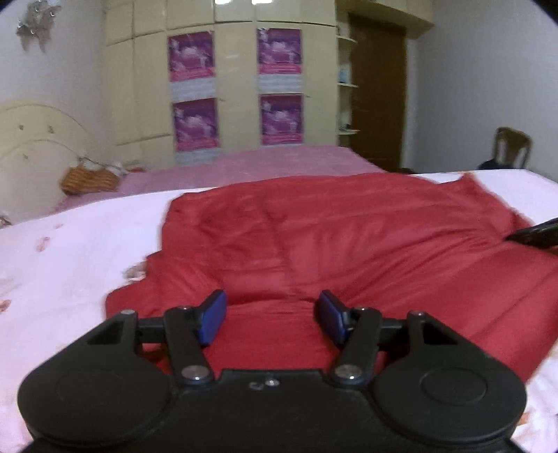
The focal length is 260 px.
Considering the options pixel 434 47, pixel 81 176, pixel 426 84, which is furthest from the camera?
pixel 426 84

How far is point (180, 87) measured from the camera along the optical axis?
167.4 cm

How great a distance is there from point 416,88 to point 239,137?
2115 mm

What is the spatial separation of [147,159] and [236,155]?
34.02 inches

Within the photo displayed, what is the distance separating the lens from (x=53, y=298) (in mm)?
182

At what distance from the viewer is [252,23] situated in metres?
1.49

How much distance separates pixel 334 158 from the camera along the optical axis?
1.46m

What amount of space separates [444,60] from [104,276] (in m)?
3.01

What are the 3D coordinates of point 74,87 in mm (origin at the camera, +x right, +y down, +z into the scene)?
(-1213, -924, 1064)

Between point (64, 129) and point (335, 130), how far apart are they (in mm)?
2040

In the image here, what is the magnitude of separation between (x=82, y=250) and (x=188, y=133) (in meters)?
1.88

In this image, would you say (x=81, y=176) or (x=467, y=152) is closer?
(x=81, y=176)

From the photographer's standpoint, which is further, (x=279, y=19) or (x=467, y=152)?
(x=467, y=152)

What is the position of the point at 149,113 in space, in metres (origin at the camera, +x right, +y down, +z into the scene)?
(-0.946, -0.961, 1.718)

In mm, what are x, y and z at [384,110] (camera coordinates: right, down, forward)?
(1247, -1390, 2441)

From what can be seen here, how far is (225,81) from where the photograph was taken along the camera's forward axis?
1.72 metres

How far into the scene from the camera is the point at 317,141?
6.938 ft

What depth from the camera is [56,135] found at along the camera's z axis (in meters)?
0.95

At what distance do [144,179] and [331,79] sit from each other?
1631mm

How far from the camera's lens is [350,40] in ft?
5.62

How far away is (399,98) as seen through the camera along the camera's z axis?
7.814 ft

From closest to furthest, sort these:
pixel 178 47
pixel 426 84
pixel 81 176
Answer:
pixel 81 176, pixel 178 47, pixel 426 84

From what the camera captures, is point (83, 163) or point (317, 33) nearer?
point (83, 163)
